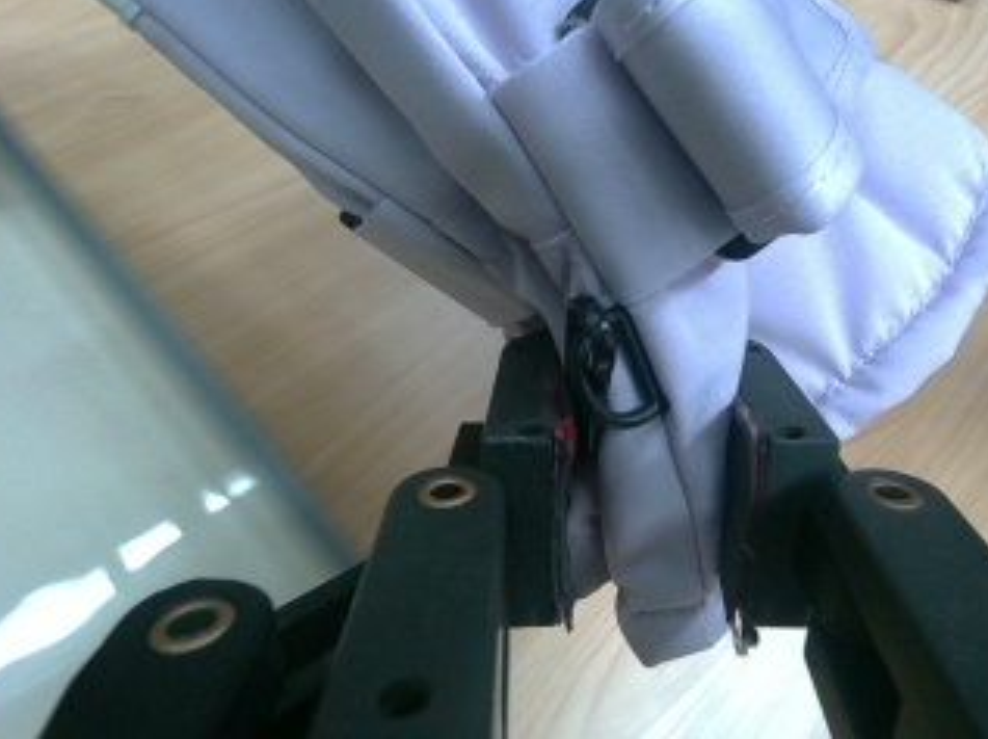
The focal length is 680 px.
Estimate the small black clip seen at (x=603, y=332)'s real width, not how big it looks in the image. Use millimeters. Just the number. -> 11
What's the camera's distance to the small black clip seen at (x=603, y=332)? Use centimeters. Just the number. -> 8.3
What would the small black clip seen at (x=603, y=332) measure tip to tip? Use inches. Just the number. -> 0.6
